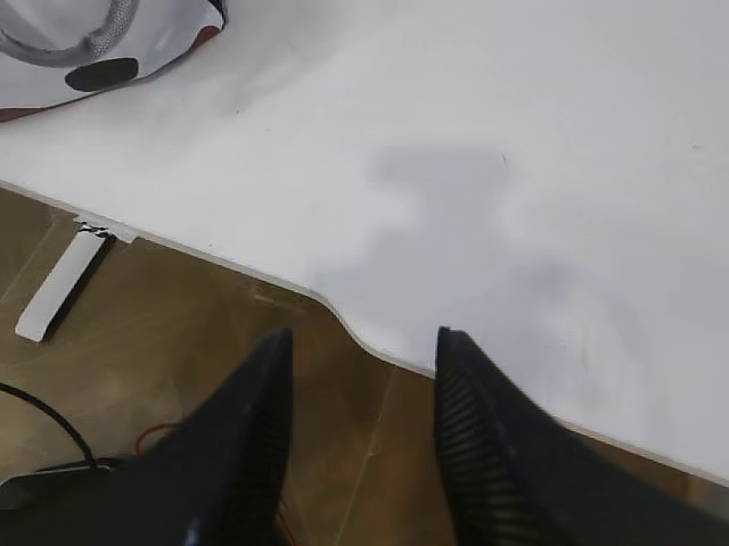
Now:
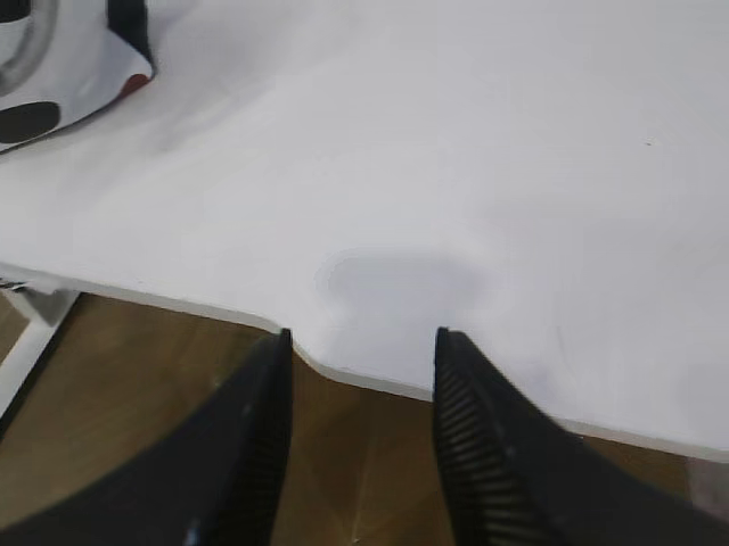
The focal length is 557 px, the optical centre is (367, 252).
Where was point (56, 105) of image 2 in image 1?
[134, 60]
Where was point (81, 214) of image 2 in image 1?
[155, 171]
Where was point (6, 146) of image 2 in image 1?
[86, 93]
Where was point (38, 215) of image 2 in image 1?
[116, 168]
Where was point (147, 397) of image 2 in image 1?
[191, 301]
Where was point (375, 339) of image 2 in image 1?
[414, 324]
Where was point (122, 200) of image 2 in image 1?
[192, 161]
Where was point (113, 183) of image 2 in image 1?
[184, 142]
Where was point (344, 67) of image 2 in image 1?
[412, 33]
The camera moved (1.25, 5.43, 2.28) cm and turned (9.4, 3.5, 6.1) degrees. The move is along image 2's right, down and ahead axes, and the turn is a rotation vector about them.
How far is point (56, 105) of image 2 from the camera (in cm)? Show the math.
Match in image 1: (134, 60)
Lens distortion: small
Corrected for the turn = (134, 60) rotated by (-9.4, -3.5, -6.1) degrees = (89, 180)
Shift in y = 180 - 105 = 75 px
Pixels from centre = 180 - 252 = -72 px
Depth = (focal length * move down - pixels from centre * move ahead) / shift = (557 * 5.43 - (-72) * 2.28) / 75 = (3024.51 - (-164.16)) / 75 = 3188.67 / 75 = 42.5 cm
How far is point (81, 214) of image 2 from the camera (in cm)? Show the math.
Match in image 1: (155, 171)
Lens distortion: small
Corrected for the turn = (155, 171) rotated by (-9.4, -3.5, -6.1) degrees = (114, 287)
Shift in y = 287 - 214 = 73 px
Pixels from centre = 287 - 252 = 35 px
Depth = (focal length * move down - pixels from centre * move ahead) / shift = (557 * 5.43 - 35 * 2.28) / 73 = (3024.51 - 79.8) / 73 = 2944.71 / 73 = 40.3 cm
